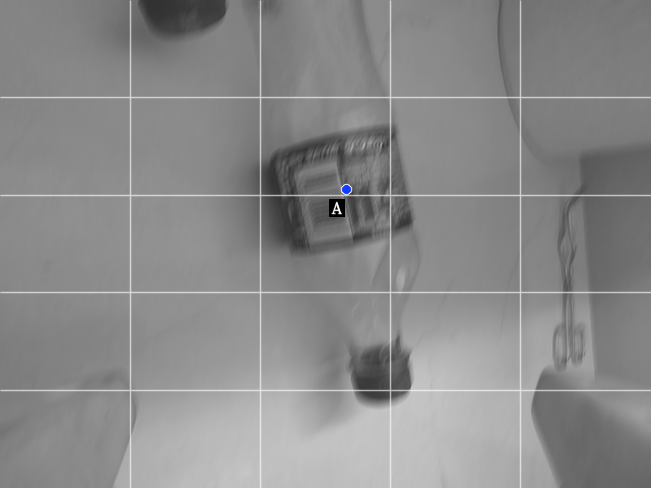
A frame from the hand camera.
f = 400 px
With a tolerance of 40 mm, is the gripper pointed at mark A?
yes
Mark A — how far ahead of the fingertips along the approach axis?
94 mm
